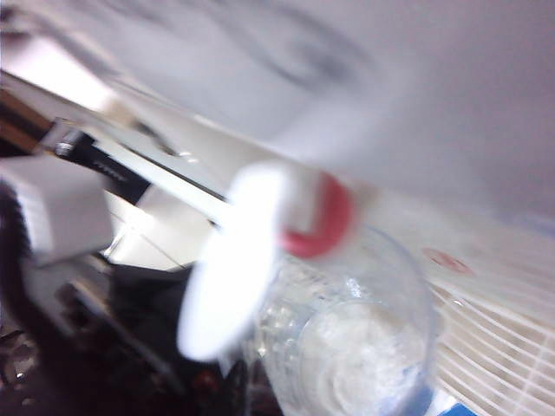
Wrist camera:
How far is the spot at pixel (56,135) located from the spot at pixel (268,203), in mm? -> 1583
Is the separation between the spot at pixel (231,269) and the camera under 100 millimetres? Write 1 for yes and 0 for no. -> 1
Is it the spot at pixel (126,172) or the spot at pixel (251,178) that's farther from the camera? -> spot at pixel (126,172)
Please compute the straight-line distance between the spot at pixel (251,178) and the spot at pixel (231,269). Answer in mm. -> 23
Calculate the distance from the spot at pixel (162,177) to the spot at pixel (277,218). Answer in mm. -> 482
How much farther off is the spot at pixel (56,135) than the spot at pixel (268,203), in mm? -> 1338
